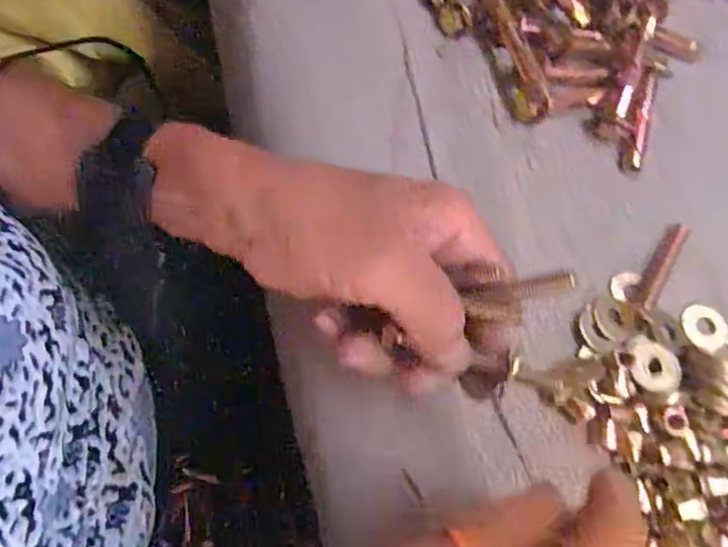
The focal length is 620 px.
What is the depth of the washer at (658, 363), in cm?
26.5
